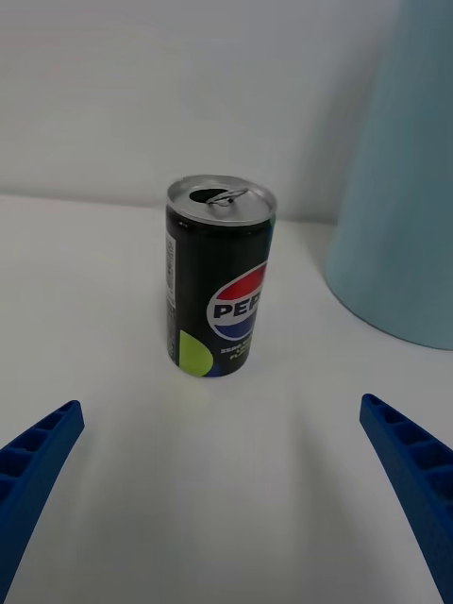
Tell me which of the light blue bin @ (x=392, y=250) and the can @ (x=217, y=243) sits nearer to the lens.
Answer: the can
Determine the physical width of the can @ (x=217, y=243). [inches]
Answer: about 1.9 in
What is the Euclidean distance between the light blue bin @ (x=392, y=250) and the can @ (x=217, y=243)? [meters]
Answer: about 0.136 m
